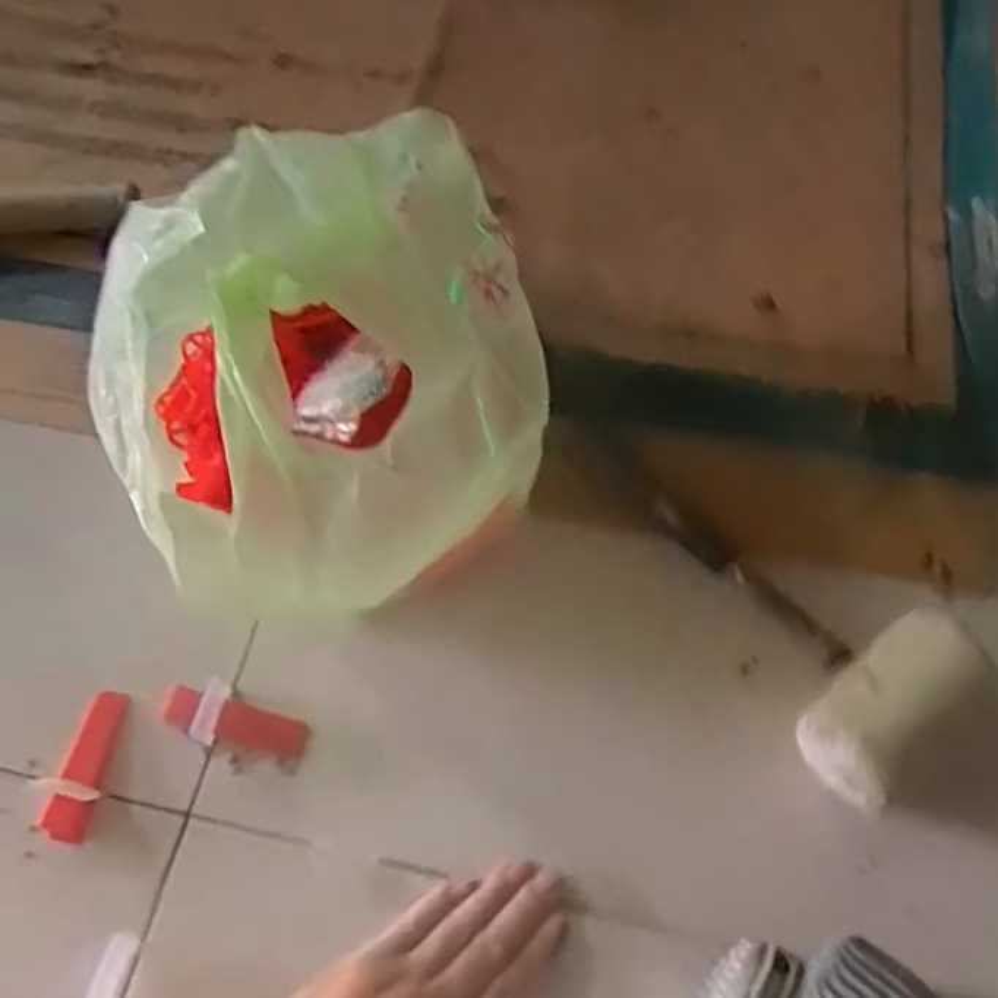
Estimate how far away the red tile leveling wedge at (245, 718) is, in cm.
55.0
